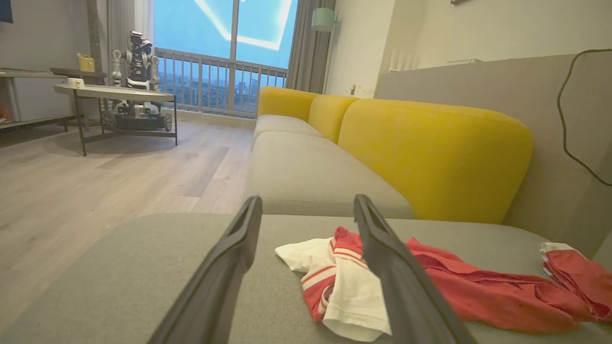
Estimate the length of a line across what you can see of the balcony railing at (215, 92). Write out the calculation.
Actual size ≈ 84.9 cm
Edge pixels: (213, 112), (221, 57)
Apparent size = √((221 - 213)² + (112 - 57)²) = 56 px
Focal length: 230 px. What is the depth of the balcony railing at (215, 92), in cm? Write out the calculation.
Depth = focal length × actual size / apparent size = 230 × 84.9 / 56 = 348.7 cm
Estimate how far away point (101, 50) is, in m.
2.62
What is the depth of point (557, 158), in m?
0.69
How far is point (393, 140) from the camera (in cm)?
104.4
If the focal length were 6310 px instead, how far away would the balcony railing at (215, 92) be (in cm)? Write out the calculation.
Depth = focal length × actual size / apparent size = 6310 × 84.9 / 56 = 9566.4 cm
